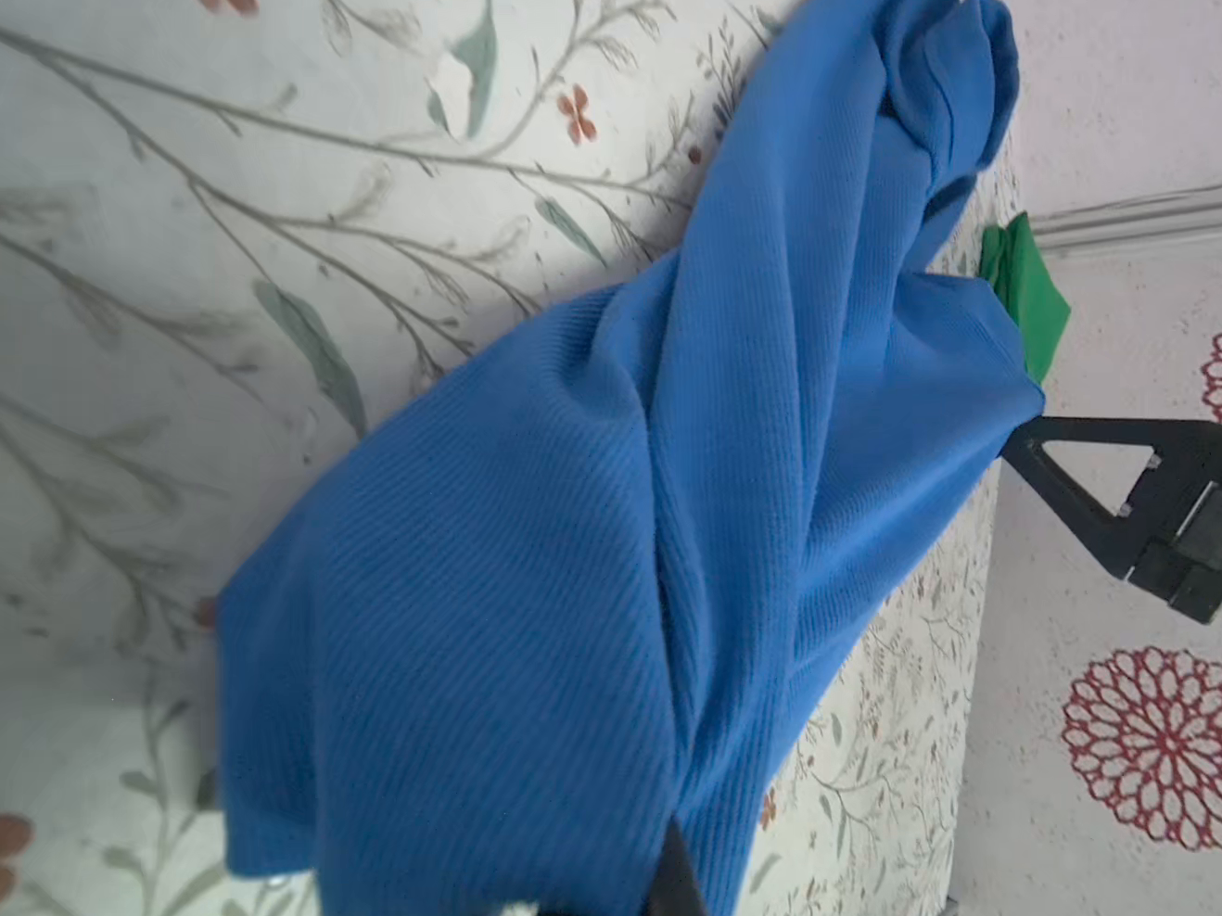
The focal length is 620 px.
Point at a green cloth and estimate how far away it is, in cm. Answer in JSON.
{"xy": [1011, 264], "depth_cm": 53.3}
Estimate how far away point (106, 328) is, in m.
0.096
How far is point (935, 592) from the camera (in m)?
0.483
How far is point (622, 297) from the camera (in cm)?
15.9
